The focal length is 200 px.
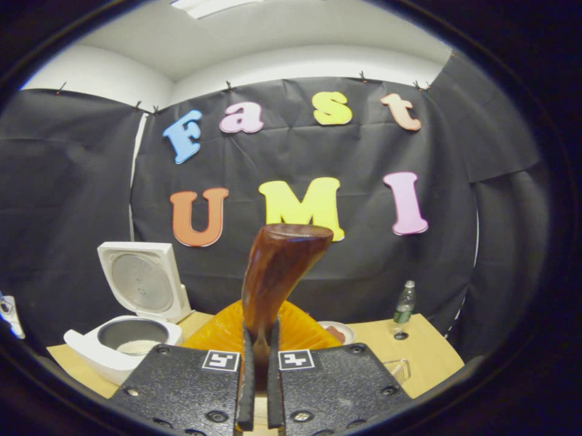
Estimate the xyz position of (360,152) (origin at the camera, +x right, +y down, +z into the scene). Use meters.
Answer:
(0.334, -0.340, 0.820)

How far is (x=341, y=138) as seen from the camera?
33.02 inches

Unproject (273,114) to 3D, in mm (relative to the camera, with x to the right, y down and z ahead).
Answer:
(-71, -625, 889)

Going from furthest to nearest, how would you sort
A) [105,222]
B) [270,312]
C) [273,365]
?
[105,222], [270,312], [273,365]

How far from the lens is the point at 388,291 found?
72.9 cm

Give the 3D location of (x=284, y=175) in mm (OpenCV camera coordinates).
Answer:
(-28, -219, 858)

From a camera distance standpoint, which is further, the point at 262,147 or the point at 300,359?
the point at 262,147

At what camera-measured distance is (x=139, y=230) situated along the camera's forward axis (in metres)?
0.767

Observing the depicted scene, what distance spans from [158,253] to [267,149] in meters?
0.730

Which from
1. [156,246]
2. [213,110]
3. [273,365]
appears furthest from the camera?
[213,110]

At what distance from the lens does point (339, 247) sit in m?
0.785

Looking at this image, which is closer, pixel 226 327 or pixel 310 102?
pixel 226 327

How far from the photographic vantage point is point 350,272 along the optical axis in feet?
2.497

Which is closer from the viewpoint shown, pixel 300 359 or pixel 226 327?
pixel 300 359

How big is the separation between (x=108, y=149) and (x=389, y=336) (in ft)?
5.583

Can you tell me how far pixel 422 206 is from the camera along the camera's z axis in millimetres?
735

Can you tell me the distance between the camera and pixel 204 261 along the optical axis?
793 millimetres

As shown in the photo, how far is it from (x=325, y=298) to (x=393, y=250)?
1.226 feet

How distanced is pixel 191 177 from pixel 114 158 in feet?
1.805

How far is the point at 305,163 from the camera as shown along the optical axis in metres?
0.852

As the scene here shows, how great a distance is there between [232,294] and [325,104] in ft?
3.898

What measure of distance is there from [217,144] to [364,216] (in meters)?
0.802

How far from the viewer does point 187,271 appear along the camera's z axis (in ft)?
2.541
